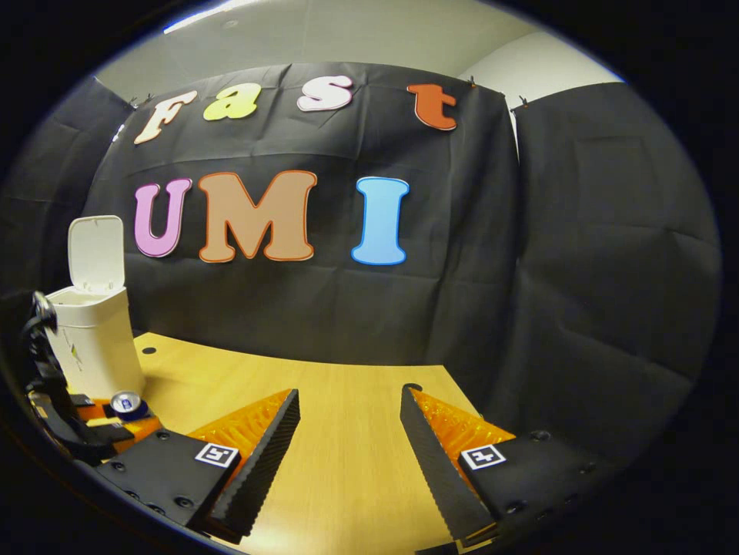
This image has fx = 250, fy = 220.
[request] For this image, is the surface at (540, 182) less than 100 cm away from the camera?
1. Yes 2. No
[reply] 1
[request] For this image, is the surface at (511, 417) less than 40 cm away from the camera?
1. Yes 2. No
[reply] 2
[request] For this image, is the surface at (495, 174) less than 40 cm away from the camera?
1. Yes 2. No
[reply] 2
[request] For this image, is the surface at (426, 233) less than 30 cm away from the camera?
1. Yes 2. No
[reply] 2
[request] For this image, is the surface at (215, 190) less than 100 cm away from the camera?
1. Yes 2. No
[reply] 1
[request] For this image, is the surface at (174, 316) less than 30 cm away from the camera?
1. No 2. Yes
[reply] 1
